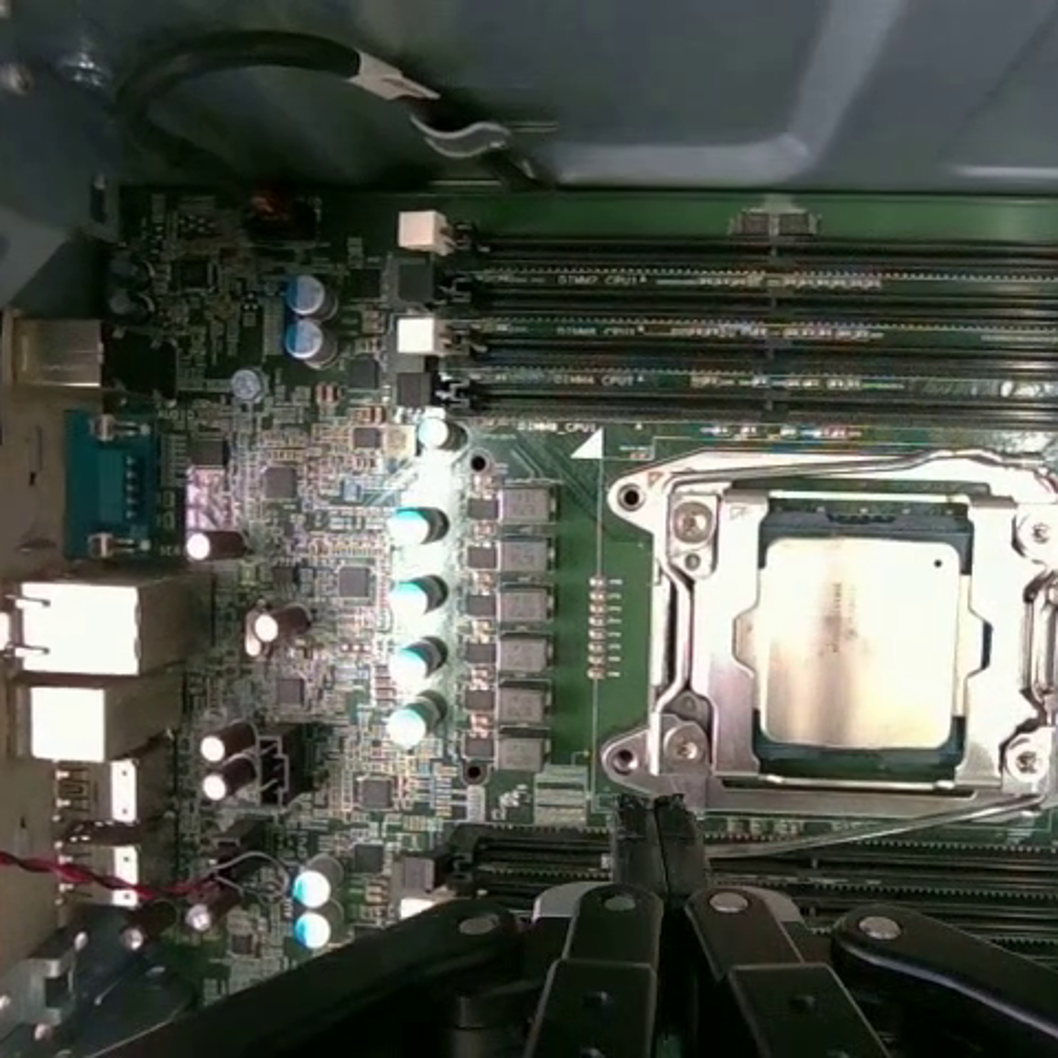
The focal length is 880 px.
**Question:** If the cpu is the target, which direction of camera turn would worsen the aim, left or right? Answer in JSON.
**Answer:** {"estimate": "left"}

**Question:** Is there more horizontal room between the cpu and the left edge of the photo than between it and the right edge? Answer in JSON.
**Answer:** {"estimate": "yes"}

